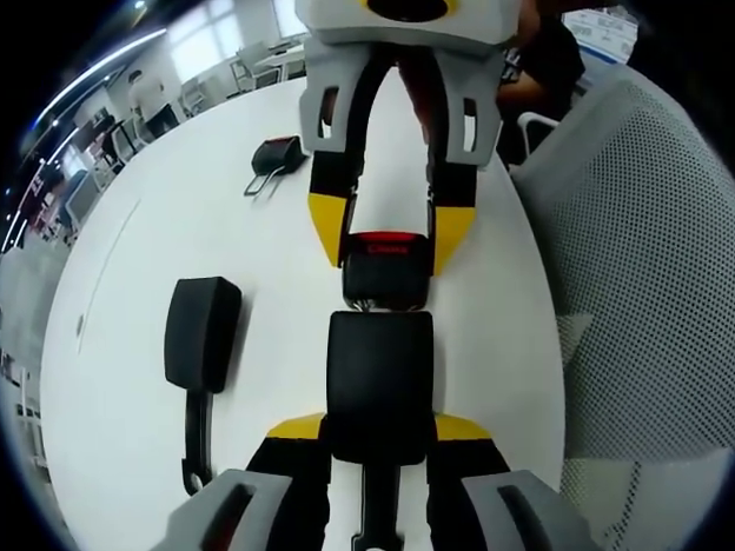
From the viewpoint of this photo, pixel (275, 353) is 13.7 cm away.
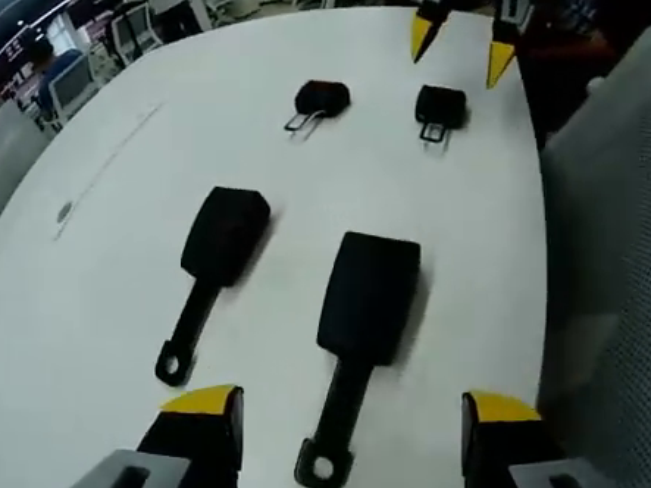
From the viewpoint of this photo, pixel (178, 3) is 228.3 cm away.
